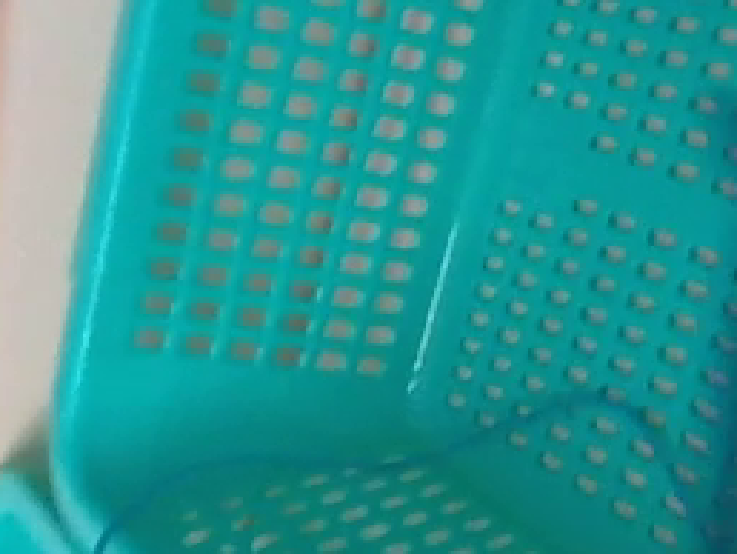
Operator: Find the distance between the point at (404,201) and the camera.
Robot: 348 mm
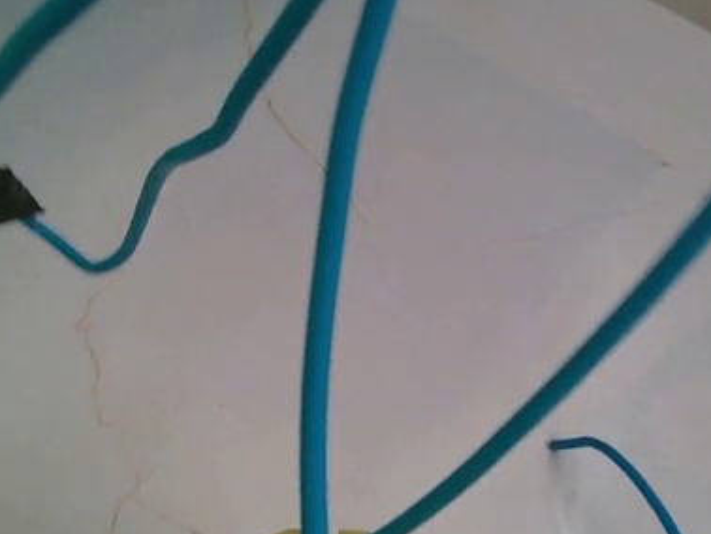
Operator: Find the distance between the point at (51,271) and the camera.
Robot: 195 mm
